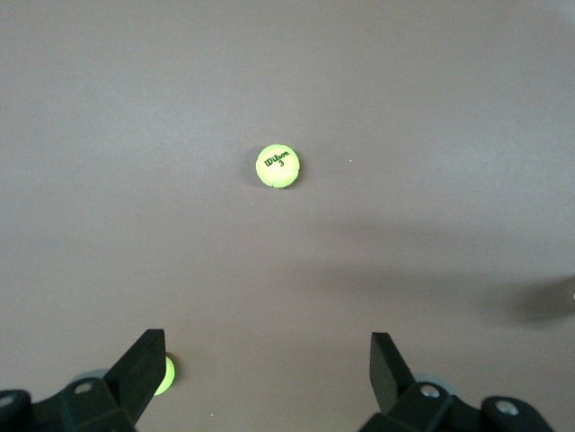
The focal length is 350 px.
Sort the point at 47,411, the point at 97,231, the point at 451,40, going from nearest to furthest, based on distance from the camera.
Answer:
the point at 47,411, the point at 451,40, the point at 97,231

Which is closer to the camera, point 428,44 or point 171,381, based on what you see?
point 428,44

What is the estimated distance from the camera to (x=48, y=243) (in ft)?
1.99

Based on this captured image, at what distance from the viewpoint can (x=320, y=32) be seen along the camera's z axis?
0.56 m

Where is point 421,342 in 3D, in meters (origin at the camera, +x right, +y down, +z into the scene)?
(0.239, 0.222, 0.629)

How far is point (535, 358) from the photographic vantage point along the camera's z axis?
0.63 meters

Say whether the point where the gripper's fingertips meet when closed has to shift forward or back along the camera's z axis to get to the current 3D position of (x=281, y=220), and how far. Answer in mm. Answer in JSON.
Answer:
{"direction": "forward", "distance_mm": 438}

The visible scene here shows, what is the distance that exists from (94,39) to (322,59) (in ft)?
1.23

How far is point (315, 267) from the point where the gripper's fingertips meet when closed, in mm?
452

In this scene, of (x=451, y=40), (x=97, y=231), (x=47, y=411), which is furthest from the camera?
(x=97, y=231)

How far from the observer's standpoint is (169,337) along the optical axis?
0.63 metres

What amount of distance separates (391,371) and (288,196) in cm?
48.9

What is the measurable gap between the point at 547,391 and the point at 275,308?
53.0cm

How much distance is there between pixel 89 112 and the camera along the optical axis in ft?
1.90

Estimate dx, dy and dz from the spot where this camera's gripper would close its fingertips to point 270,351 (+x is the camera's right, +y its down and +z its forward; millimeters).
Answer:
(-25, 176, 467)

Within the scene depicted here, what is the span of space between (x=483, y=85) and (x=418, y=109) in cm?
11.5

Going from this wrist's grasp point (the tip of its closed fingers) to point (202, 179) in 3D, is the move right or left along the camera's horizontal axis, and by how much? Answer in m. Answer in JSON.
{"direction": "left", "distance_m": 0.139}

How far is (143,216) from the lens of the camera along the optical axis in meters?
0.60

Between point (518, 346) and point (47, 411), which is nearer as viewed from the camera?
point (47, 411)

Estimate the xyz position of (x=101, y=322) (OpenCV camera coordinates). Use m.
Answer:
(-0.342, 0.186, 0.625)

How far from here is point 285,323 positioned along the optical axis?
0.62 meters

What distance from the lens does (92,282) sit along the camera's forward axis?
0.62 metres

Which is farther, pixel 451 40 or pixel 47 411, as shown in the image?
pixel 451 40

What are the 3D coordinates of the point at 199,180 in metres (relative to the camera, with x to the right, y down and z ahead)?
(-0.154, -0.067, 0.594)

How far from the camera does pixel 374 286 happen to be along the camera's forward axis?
616 millimetres

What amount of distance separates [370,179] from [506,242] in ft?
0.87

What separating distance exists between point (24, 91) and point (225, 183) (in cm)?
36.5
